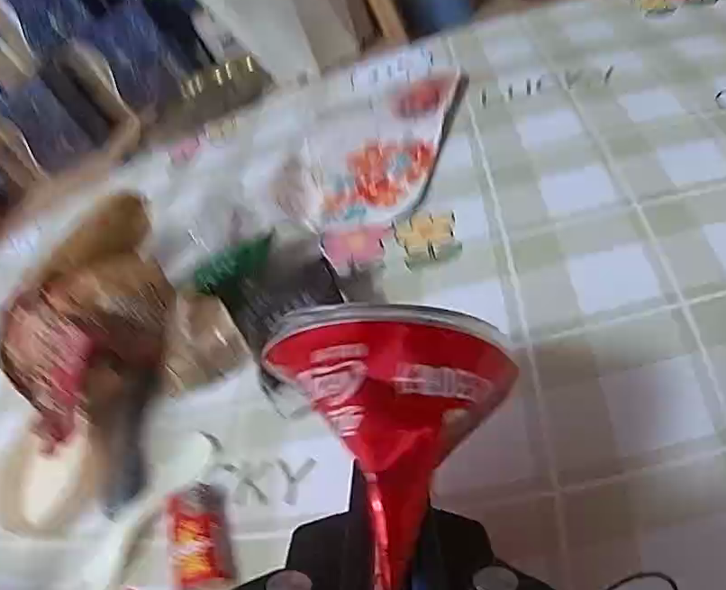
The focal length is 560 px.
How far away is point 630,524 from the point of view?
0.489 ft

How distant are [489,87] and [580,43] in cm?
8.3

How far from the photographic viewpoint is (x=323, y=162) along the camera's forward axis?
1.165 feet

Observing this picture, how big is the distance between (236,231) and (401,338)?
275mm

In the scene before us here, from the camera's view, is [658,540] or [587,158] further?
[587,158]

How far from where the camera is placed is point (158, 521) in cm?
22.5

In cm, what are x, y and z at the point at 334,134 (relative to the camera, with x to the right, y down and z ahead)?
(-2.0, -11.1, 37.2)

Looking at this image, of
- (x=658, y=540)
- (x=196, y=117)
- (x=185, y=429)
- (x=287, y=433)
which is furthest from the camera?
(x=196, y=117)

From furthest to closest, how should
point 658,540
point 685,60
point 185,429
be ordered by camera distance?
1. point 685,60
2. point 185,429
3. point 658,540

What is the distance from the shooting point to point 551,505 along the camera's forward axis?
0.542 ft

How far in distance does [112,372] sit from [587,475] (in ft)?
0.728

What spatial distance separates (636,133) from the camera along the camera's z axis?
0.266 meters

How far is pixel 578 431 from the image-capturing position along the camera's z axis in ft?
0.585

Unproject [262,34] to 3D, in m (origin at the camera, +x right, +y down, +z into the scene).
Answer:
(-0.102, -0.263, 0.509)

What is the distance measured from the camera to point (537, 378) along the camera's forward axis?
7.84 inches

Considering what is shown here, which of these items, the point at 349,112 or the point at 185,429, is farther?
the point at 349,112

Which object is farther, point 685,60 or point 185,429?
point 685,60

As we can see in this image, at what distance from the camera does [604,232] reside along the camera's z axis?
0.231m

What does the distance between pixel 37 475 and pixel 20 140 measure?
0.663 meters

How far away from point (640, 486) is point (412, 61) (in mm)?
370

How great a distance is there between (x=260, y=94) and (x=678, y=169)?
0.472 meters

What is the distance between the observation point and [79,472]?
0.256 m

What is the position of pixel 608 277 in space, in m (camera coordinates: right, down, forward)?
(0.102, -0.008, 0.215)
